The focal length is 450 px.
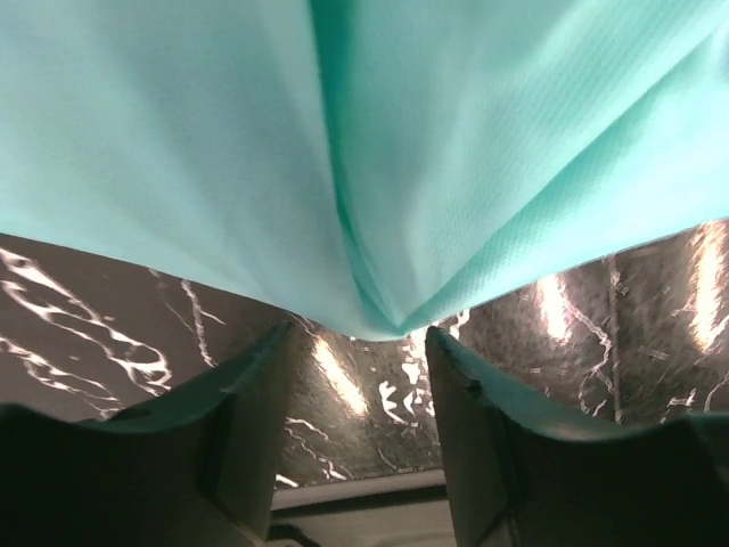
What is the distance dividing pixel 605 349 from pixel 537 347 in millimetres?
29

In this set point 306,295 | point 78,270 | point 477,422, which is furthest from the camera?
point 78,270

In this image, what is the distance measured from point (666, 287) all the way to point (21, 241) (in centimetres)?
24.0

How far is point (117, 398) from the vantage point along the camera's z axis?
0.23 m

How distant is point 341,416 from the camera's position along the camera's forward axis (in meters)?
0.23

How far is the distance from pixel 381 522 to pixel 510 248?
10.22 inches

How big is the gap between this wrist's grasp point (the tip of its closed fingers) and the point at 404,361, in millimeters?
55

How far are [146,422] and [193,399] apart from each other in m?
0.02

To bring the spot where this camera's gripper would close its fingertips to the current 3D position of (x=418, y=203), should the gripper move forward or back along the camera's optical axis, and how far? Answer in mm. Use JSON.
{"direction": "back", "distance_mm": 29}

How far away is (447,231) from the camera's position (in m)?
0.12

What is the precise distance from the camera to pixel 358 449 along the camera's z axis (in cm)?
25.0

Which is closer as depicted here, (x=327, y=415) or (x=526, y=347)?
(x=526, y=347)

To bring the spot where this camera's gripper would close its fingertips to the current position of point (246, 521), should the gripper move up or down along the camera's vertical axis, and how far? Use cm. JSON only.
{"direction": "down", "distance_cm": 2.9}

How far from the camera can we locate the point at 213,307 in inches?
7.12

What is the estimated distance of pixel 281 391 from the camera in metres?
0.12

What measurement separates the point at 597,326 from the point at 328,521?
0.785 feet

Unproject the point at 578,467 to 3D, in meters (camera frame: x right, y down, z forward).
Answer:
(0.023, 0.021, 0.048)

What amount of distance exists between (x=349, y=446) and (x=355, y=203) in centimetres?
16.8

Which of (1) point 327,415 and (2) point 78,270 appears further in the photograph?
(1) point 327,415

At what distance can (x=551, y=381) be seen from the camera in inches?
7.90

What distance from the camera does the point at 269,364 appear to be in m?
0.10

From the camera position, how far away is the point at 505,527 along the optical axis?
0.229 ft

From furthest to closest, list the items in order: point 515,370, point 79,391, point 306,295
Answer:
point 79,391
point 515,370
point 306,295

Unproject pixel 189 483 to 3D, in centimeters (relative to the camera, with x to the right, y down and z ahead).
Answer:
(-2.4, 2.8, 6.1)

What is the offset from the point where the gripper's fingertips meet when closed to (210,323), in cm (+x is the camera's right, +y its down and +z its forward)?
(-6.4, 0.0, 3.8)

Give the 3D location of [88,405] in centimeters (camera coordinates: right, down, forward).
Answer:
(-14.8, 6.8, 23.5)

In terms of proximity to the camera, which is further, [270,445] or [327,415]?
[327,415]
